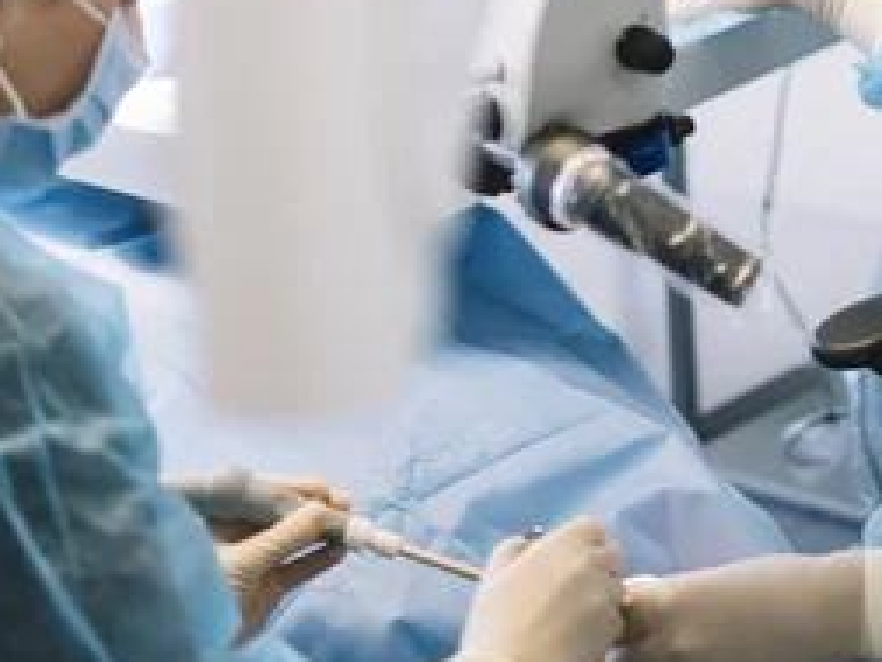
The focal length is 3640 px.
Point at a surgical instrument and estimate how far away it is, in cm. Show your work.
Location: (278, 506)
Edges: (166, 478), (484, 572)
Size in pixels = √((484 - 166)² + (572 - 478)²) = 332 px
Physical size ≈ 21.6 cm
Depth = focal length × physical size / size in pixels = 3640 × 21.6 / 332 = 236.8 cm
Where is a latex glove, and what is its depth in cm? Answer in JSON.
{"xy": [785, 628], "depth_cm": 220.6}
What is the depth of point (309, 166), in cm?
115.5
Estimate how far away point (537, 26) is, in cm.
215.1
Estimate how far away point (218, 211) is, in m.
1.156
